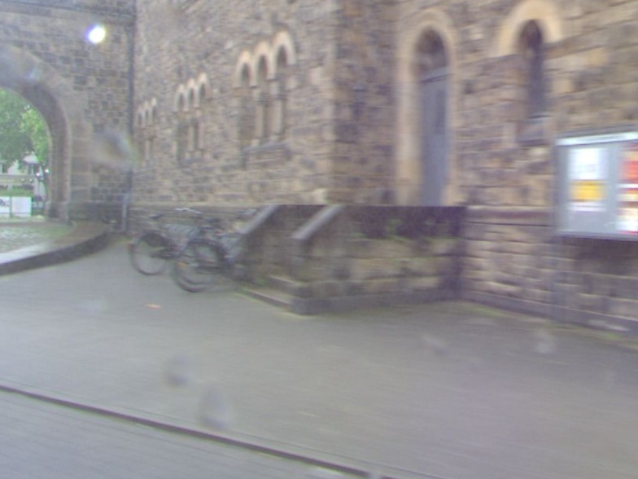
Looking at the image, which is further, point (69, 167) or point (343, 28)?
point (69, 167)

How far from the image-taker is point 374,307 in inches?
390

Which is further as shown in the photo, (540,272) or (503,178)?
(503,178)

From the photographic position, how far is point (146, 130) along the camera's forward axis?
25490 millimetres

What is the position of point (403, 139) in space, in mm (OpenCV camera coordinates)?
(1277, -1462, 12194)

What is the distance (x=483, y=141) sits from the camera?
10018 millimetres

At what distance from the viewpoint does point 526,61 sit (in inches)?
374

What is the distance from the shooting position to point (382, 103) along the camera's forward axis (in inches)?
485

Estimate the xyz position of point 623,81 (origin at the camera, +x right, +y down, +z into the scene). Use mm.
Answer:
(3048, -1527, 7608)

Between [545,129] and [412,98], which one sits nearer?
[545,129]

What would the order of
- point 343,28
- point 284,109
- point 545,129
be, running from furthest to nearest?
point 284,109 > point 343,28 > point 545,129

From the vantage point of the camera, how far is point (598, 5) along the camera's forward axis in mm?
7932

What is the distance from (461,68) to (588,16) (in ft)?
8.81

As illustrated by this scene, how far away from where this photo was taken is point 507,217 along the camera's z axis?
31.0 feet

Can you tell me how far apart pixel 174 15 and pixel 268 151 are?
8.48 m

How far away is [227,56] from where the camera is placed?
17.1m

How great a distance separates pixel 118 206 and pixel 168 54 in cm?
606

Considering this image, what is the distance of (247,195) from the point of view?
15.8 m

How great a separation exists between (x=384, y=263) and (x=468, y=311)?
46.6 inches

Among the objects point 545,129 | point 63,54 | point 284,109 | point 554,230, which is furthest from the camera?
point 63,54

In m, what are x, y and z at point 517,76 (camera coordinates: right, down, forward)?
(2.39, -1.90, 9.44)

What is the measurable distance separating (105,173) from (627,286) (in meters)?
21.6

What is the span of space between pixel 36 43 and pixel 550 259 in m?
21.1
